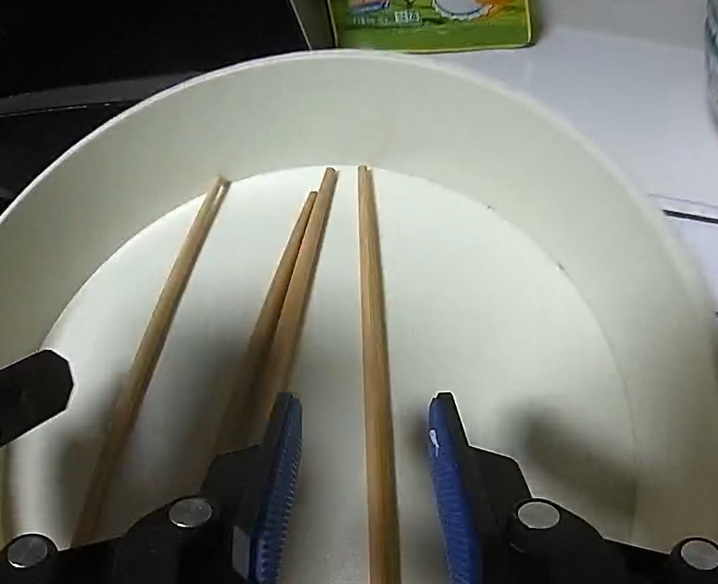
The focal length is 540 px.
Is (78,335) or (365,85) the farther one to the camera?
(78,335)

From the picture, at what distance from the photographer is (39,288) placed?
231 millimetres

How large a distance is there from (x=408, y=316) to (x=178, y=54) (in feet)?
0.883

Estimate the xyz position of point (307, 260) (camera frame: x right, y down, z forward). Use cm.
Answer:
(-2.1, -1.2, 21.7)

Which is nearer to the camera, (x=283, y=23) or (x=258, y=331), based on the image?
(x=258, y=331)

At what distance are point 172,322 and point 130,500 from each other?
0.078 m

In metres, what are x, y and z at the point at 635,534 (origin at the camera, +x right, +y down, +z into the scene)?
(0.083, 0.073, 0.136)

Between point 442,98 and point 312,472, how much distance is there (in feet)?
0.458

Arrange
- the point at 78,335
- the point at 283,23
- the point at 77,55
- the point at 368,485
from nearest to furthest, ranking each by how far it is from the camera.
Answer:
the point at 368,485, the point at 78,335, the point at 283,23, the point at 77,55

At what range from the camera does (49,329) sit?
241 mm

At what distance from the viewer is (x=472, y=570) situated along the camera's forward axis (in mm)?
72

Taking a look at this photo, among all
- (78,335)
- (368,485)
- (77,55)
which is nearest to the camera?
(368,485)

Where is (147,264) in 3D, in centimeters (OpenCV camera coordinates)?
(-10.1, -1.3, 24.4)

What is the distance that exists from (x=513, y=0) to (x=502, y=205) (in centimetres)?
16.0

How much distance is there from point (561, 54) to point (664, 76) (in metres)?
0.065

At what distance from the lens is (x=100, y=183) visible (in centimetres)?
23.1

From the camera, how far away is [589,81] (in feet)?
0.897

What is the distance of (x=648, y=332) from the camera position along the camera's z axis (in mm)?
140

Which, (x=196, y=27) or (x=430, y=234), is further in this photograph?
(x=196, y=27)

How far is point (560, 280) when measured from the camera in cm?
18.8

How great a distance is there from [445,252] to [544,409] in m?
0.073

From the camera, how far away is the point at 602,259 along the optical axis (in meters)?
0.160

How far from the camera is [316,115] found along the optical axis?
0.221 meters
